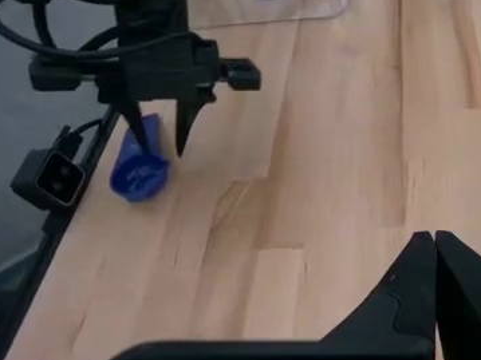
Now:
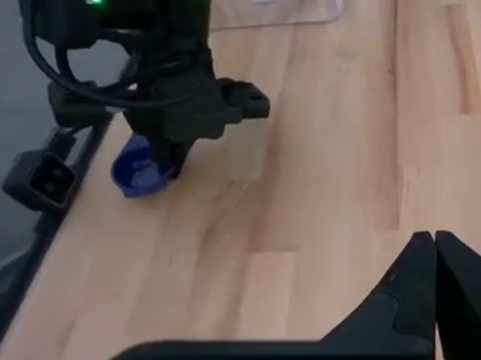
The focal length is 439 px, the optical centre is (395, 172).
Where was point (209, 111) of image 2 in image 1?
moved
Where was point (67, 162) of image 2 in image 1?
[74, 161]
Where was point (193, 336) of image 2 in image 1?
[200, 334]
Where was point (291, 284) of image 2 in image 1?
[297, 282]
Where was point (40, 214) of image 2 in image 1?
[48, 213]
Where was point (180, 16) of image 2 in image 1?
moved
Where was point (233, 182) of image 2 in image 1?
[238, 180]
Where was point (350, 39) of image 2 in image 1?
[354, 35]
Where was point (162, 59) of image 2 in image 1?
moved
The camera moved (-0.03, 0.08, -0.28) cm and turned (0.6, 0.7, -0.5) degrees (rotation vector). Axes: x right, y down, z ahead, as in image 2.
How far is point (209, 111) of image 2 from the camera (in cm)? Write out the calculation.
In image 1: it moved, so can't triangulate
Depth by eye: about 35.3 cm
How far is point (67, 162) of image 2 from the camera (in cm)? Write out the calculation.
In image 1: (74, 161)
Lens distortion: small
With the camera's turn undone = (74, 161) rotated by (-0.6, -0.7, 0.5) degrees = (66, 163)
Disparity in x = 66 - 67 = -1 px, too small to triangulate
Depth by eye: about 45.3 cm
